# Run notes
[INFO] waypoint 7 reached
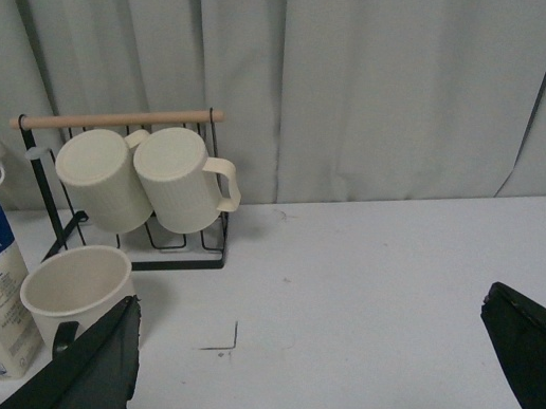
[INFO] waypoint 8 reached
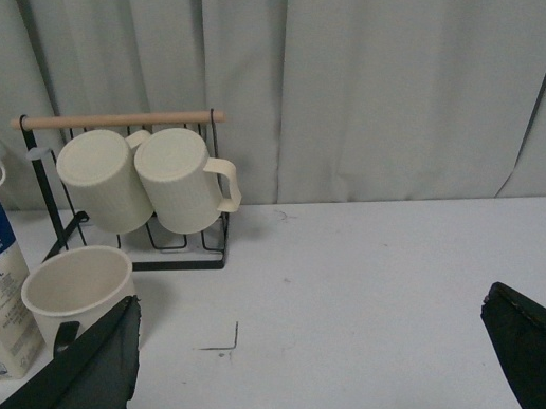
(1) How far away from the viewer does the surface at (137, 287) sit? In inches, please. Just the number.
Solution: 19.1
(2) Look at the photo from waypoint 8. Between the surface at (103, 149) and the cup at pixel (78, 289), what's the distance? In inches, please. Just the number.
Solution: 5.7
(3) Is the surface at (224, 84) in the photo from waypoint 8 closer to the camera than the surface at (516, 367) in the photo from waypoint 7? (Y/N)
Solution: N
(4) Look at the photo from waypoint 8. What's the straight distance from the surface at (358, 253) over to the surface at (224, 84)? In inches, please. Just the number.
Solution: 10.6
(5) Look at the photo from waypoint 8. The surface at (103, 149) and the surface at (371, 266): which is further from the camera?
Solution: surface at (371, 266)
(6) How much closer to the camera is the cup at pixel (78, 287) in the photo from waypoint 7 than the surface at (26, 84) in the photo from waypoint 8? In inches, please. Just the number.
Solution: 3.5
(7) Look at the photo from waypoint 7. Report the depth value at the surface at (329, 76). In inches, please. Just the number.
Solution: 20.3
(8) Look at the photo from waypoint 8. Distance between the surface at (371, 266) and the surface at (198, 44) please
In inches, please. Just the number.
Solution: 13.3
